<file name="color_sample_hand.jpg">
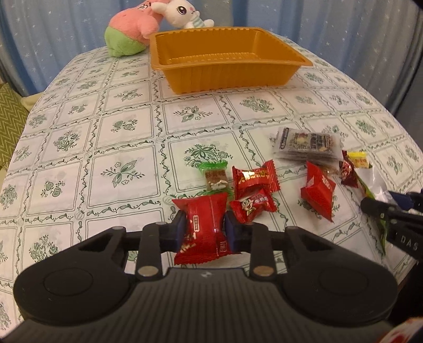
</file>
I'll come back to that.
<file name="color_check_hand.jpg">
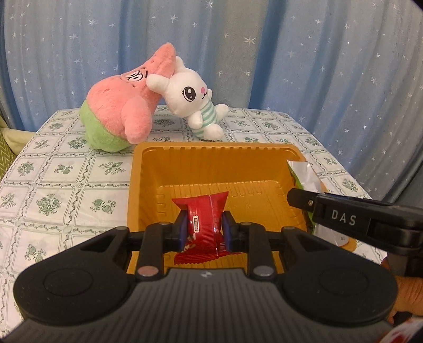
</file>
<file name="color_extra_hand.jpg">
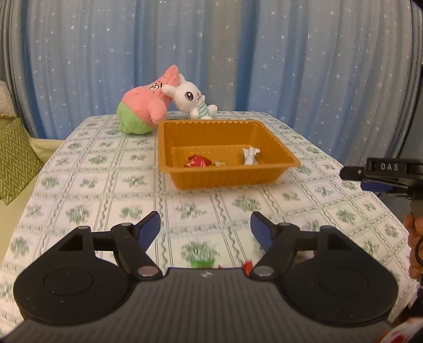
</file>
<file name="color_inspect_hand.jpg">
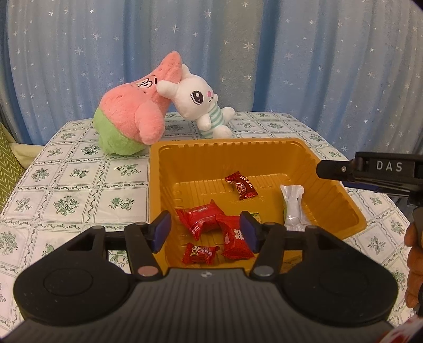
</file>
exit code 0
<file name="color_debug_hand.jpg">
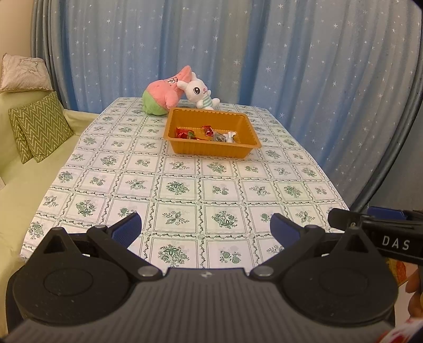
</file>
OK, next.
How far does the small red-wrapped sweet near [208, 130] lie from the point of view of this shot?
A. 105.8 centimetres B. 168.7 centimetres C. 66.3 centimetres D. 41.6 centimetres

C. 66.3 centimetres

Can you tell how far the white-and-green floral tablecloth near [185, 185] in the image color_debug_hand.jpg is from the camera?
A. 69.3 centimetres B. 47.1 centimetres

B. 47.1 centimetres

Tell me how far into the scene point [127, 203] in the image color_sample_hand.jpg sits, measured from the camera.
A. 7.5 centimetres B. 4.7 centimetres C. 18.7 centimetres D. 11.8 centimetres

C. 18.7 centimetres

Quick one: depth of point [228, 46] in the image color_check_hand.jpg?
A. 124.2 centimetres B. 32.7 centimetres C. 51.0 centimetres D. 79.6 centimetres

C. 51.0 centimetres

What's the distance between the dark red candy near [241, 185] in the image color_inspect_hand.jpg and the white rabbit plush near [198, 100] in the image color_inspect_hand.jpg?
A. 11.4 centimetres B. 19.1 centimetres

B. 19.1 centimetres

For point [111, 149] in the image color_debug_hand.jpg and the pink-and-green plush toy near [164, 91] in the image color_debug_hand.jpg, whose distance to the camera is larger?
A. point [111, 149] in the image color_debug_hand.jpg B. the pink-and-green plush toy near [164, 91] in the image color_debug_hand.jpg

B. the pink-and-green plush toy near [164, 91] in the image color_debug_hand.jpg

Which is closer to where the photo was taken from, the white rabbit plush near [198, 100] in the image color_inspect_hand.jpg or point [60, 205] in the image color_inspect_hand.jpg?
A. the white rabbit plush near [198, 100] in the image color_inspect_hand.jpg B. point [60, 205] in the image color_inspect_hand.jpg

B. point [60, 205] in the image color_inspect_hand.jpg

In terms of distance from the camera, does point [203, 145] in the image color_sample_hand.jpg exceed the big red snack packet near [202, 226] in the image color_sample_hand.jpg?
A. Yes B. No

A. Yes

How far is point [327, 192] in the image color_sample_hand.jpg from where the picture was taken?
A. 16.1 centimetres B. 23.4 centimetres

A. 16.1 centimetres

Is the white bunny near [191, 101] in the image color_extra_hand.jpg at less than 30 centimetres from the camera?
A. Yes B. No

B. No

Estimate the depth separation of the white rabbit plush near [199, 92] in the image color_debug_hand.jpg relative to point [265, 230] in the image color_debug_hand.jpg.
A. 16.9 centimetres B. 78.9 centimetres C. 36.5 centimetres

C. 36.5 centimetres

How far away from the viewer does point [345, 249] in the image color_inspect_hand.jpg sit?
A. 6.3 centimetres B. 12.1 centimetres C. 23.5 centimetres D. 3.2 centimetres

A. 6.3 centimetres

